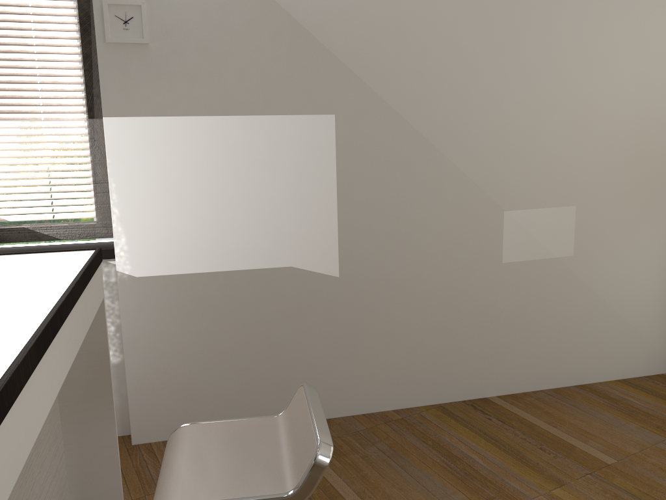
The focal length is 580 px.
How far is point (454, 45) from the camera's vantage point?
298cm

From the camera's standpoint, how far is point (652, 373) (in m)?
3.73

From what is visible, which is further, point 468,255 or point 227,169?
point 468,255

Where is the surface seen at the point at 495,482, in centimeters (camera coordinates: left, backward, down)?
(-74, -262, 106)

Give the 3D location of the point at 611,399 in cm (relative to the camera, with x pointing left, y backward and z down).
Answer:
(-165, -341, 88)

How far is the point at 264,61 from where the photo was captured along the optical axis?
9.06 feet

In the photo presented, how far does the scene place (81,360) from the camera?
229 centimetres

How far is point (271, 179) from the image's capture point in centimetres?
288

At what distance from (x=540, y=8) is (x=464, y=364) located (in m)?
2.00

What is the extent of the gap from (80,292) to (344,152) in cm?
157

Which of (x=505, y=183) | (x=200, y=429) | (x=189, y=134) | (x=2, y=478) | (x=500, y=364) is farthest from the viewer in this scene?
(x=500, y=364)

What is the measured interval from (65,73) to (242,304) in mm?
1434

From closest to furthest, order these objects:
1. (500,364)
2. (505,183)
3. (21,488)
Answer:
(21,488), (505,183), (500,364)

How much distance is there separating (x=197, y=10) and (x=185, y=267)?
1209 millimetres

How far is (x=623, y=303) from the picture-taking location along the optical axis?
3568 mm

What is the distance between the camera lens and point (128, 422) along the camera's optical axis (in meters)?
3.05

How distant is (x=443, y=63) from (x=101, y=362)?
217 centimetres

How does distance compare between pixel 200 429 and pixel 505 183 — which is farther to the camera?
pixel 505 183

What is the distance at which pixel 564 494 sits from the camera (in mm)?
2528

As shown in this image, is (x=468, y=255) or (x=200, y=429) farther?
(x=468, y=255)

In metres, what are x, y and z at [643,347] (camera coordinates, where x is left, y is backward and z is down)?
(-1.98, -3.68, 0.62)

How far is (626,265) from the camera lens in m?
3.52

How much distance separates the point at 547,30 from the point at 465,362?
6.20 feet
